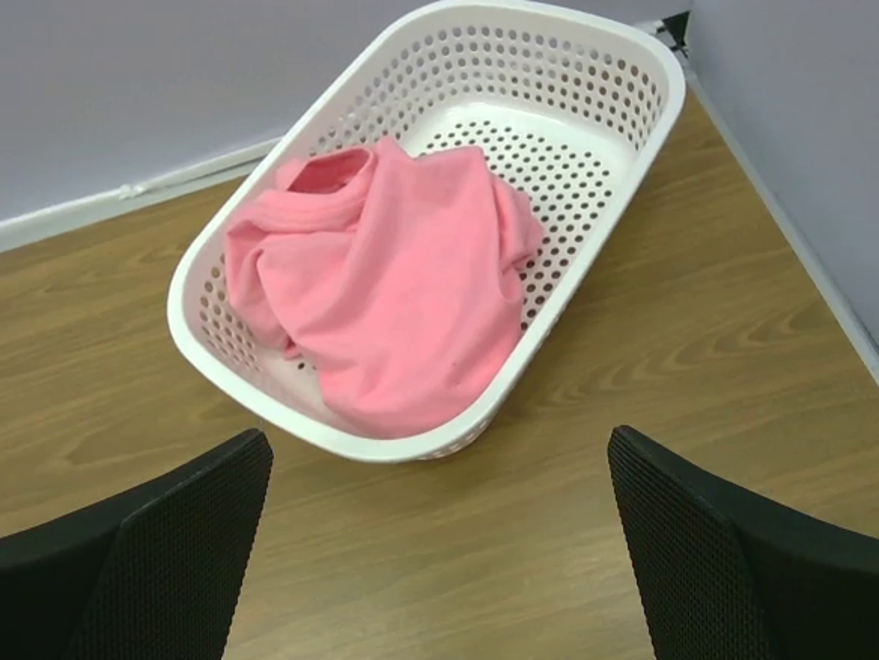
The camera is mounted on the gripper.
Distance from the end of the fingers to the pink cloth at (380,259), please. Use a full sentence.
The distance separating the pink cloth from the fingertips is 24.9 cm.
Distance from the end of the fingers to the white basket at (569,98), please. Use a full sentence.
The distance separating the white basket from the fingertips is 41.4 cm.
